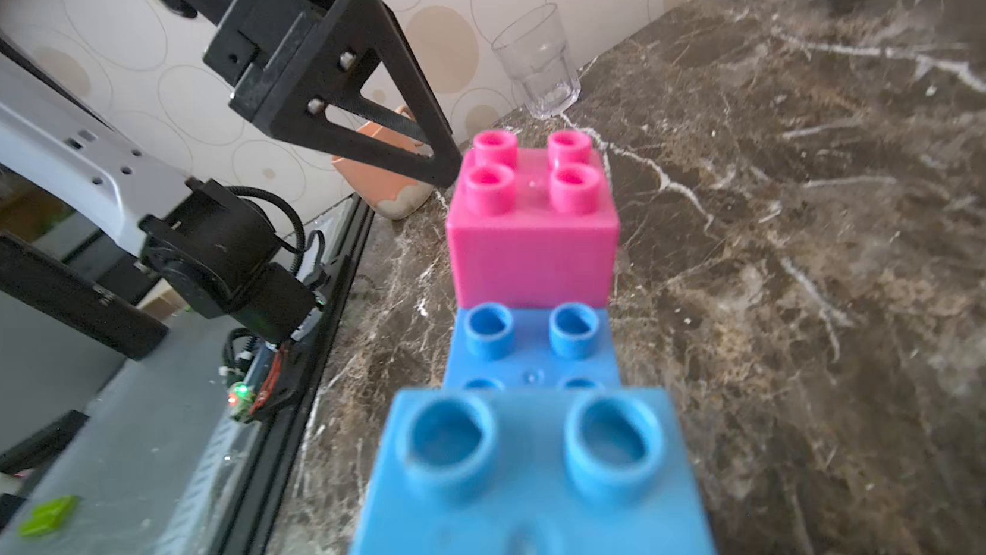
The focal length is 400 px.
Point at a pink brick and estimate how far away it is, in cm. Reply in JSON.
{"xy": [533, 221], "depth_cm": 7.3}
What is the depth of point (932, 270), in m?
0.175
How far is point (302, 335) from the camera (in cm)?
40.7
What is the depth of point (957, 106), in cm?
22.0
